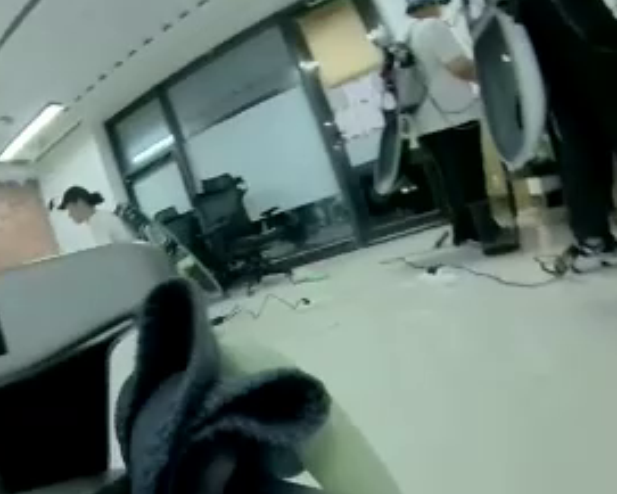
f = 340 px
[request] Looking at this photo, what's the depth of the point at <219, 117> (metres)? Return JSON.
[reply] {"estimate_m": 3.578}
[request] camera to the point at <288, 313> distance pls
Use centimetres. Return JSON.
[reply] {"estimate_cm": 169.8}
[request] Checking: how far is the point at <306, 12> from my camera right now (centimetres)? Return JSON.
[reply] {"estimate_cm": 321.7}
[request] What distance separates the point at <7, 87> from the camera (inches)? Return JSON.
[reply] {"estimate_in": 97.6}
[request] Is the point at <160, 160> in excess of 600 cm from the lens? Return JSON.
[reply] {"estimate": false}
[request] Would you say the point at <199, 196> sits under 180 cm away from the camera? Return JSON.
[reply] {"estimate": false}
